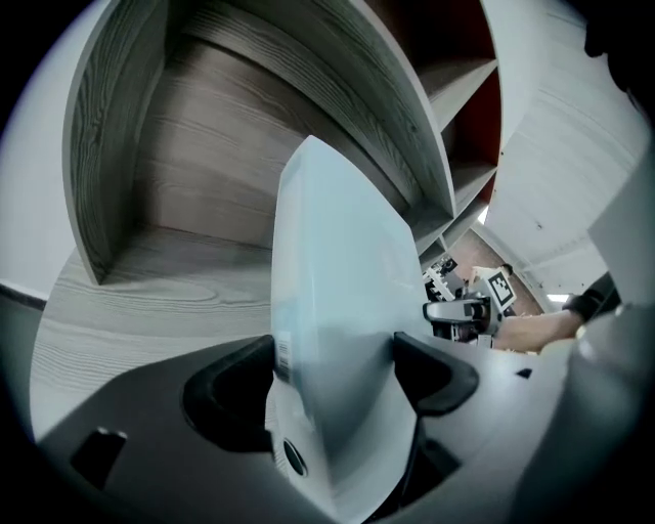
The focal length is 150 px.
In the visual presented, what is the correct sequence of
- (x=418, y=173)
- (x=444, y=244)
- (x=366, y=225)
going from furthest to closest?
(x=444, y=244) > (x=418, y=173) > (x=366, y=225)

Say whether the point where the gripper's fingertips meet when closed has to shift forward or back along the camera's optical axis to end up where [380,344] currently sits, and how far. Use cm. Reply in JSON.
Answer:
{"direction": "back", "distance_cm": 2.0}

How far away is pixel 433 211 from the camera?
39.8 cm

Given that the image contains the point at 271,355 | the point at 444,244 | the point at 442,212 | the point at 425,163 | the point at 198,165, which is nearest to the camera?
the point at 271,355

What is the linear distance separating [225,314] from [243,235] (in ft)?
0.544

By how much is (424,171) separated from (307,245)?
1.082 feet

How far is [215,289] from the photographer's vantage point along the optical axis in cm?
19.7

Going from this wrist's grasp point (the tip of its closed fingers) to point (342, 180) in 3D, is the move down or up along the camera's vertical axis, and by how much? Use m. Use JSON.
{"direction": "up", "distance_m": 0.115}

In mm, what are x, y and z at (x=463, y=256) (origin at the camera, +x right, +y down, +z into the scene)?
(3667, -139, 3502)

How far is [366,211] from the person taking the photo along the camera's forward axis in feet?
0.384

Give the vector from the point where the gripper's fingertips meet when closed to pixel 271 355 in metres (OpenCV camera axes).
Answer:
(-0.041, 0.001, -0.033)

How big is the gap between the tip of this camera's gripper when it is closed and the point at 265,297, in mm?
179

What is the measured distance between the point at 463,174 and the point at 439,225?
0.587 ft

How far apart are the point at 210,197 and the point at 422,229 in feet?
1.697

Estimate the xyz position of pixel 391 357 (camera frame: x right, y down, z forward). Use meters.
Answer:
(0.043, 0.068, 0.094)

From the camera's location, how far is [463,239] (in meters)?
3.869

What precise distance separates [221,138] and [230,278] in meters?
0.211

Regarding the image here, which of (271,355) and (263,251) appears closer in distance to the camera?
(271,355)

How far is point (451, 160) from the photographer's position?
356 millimetres

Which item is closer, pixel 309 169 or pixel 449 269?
pixel 309 169

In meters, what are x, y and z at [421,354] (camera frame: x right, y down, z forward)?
(0.044, 0.045, 0.062)

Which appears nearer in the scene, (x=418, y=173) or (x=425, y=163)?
(x=425, y=163)

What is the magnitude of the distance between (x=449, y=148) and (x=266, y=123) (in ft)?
1.597

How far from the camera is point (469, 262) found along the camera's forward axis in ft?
10.853

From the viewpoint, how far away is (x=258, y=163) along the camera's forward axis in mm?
204

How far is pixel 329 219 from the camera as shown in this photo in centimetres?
9.2

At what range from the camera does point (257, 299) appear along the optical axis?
231 millimetres
